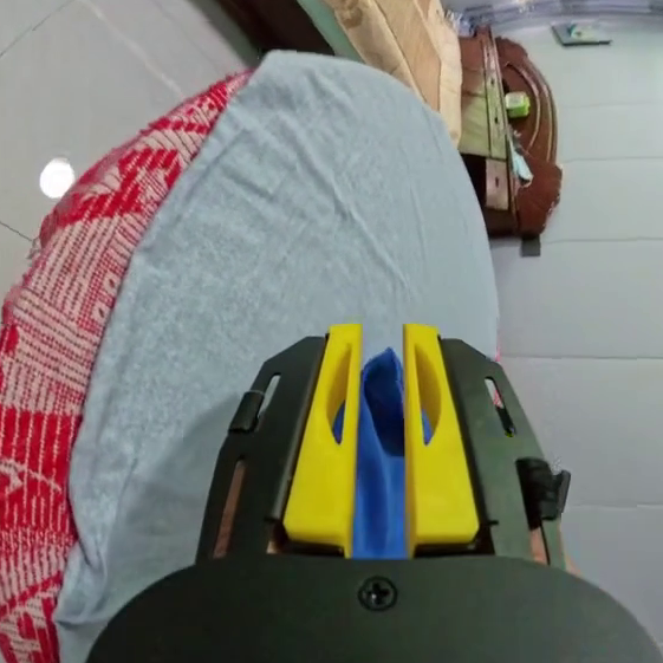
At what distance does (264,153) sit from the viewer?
19.9 centimetres

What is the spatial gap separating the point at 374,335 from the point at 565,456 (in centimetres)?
114.6

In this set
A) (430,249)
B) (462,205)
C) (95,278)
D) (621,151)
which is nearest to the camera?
(95,278)

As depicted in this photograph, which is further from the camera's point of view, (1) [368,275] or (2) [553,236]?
(2) [553,236]

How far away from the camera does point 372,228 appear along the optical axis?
0.319 m

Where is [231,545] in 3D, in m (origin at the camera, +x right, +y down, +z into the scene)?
(-0.022, 0.044, 0.060)

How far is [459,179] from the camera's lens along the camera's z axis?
24.75 inches

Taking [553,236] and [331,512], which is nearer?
[331,512]

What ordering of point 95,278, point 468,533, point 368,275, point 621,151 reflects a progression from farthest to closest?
point 621,151 > point 368,275 > point 95,278 > point 468,533

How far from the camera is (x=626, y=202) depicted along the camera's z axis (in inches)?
44.15

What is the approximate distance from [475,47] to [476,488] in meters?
3.003

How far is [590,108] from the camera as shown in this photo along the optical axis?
137.2 cm

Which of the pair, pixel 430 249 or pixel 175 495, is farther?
pixel 430 249

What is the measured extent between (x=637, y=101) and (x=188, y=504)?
8.824ft

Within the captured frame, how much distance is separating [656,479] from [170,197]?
148.1cm

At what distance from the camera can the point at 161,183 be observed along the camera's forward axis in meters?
0.144

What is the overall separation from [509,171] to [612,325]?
875 mm

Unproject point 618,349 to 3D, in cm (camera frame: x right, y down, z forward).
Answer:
(111.3, 6.7, 98.8)

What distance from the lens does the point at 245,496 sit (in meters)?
0.068

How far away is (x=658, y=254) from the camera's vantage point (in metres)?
0.975

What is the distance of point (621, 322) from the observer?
1.012 meters

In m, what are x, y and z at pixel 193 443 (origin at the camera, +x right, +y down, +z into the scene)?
(-0.073, 0.057, 0.161)

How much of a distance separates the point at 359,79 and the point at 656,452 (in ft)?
4.654
